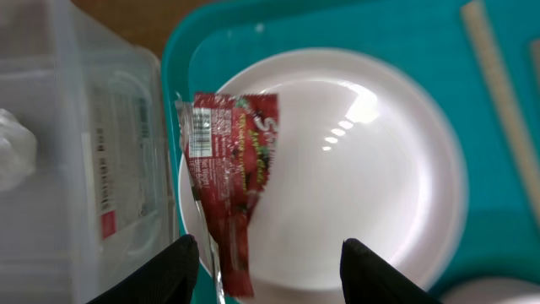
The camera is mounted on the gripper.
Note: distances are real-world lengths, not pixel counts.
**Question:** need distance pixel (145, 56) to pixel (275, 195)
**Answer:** about 135 millimetres

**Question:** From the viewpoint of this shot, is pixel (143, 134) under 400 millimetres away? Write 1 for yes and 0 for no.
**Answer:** 1

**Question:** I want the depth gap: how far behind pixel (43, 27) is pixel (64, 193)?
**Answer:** about 33 millimetres

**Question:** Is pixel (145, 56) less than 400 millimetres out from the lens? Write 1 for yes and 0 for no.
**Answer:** 1

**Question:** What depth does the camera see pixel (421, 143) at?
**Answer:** about 178 millimetres

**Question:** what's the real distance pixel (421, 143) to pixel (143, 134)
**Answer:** about 180 millimetres

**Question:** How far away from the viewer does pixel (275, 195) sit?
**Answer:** about 201 millimetres

